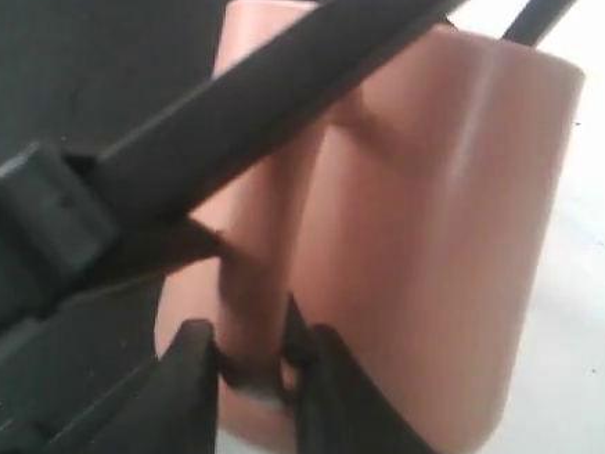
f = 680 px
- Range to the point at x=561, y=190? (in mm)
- Roughly 466 millimeters.
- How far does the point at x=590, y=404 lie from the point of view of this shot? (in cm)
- Roughly 41.4 centimeters.
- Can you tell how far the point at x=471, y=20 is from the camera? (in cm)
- Roughly 51.2 centimeters.
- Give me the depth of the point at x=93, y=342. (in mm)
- Roughly 218 millimeters.
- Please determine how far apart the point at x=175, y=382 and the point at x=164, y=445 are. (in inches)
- Roughly 0.7 inches.
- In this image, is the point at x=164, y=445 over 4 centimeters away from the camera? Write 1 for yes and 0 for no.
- 1
